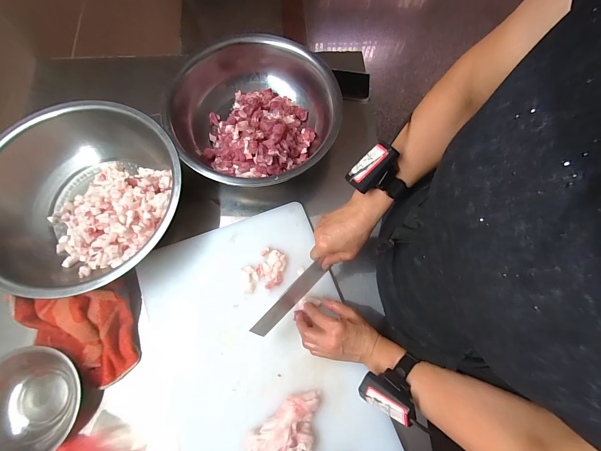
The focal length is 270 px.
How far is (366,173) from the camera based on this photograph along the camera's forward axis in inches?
13.86

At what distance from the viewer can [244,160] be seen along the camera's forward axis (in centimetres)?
49.6

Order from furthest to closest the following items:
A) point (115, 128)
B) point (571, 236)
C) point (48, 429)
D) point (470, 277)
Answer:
1. point (115, 128)
2. point (48, 429)
3. point (470, 277)
4. point (571, 236)

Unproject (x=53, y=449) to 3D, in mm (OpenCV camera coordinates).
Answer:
(-373, 338, 406)

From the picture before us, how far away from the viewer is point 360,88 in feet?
2.20

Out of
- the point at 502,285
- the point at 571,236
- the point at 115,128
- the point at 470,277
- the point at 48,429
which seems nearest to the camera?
the point at 571,236

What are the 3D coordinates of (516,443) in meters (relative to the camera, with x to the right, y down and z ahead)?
(0.212, 0.214, 0.264)

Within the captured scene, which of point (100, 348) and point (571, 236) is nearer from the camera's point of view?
point (571, 236)

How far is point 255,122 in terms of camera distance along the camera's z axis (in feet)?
1.79

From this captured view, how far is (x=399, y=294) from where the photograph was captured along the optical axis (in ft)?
1.22

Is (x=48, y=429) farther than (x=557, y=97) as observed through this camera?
Yes

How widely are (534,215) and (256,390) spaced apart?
0.46 meters

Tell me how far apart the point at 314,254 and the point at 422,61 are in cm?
190.1

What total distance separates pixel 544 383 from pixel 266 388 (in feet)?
1.30

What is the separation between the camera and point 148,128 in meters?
0.50

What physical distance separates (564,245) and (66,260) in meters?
0.67

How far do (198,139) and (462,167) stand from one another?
50.5 centimetres

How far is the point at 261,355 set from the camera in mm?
467

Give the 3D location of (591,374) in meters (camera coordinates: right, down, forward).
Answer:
(0.157, 0.081, 0.145)

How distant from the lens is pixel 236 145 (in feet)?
1.67

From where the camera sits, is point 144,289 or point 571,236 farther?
point 144,289

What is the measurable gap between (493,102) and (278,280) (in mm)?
397

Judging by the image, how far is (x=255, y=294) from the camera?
0.50m
